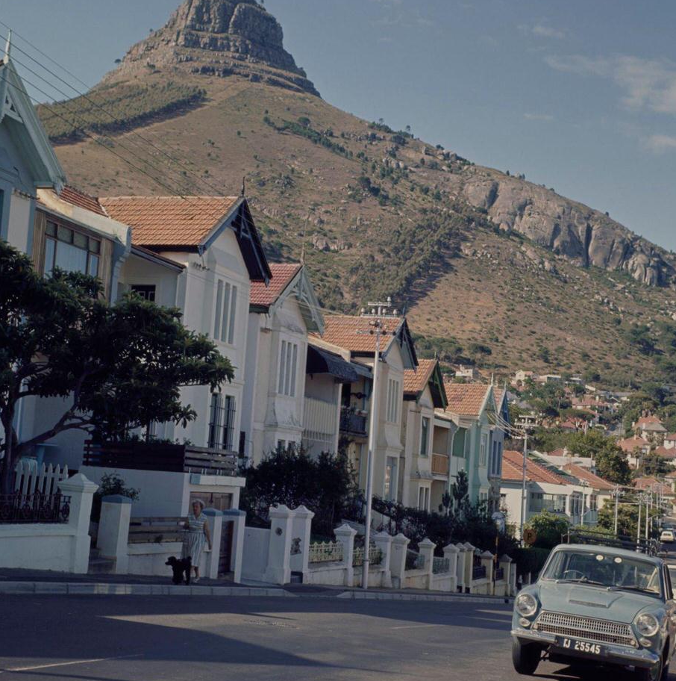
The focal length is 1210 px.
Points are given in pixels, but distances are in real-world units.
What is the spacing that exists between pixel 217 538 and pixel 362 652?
14837 millimetres

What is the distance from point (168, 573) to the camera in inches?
1115

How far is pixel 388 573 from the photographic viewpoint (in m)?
43.0

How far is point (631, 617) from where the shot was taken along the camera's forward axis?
50.0 ft

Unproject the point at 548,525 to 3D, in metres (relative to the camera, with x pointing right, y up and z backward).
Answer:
(12.93, -11.33, -74.60)

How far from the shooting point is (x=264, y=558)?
111 feet

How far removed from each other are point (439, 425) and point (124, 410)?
1692 inches

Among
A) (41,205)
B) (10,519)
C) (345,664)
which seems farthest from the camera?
(41,205)

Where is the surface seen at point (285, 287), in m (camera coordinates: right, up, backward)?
(-1.87, 1.87, -43.21)

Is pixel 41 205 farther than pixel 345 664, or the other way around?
pixel 41 205

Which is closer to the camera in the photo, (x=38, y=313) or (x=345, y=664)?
(x=345, y=664)

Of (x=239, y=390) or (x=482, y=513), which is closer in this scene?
(x=239, y=390)

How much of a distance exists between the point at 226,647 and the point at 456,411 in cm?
5635

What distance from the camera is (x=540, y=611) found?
1553 cm

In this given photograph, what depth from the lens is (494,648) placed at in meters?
19.8

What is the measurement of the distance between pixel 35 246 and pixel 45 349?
6.50m

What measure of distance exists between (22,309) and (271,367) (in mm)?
19648

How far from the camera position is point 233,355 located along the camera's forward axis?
40.0 meters

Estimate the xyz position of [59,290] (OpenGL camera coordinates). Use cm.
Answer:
(-546, 99, -2379)

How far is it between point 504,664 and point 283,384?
2783cm

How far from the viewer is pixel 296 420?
45.2 m

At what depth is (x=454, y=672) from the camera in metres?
15.5

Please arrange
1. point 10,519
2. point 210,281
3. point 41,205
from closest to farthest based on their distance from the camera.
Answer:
point 10,519 < point 41,205 < point 210,281
